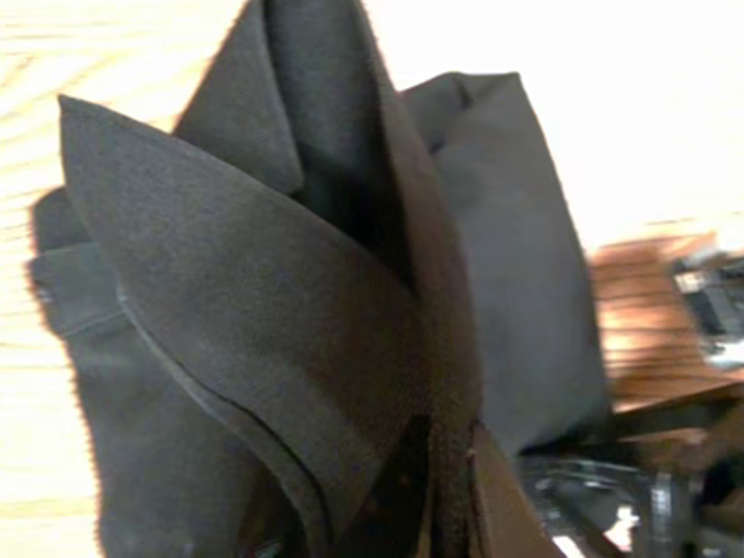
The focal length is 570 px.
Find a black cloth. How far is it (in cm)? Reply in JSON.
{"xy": [254, 266], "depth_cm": 20.9}
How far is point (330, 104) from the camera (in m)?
0.23
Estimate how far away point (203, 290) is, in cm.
21.0
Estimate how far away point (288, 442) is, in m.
0.20
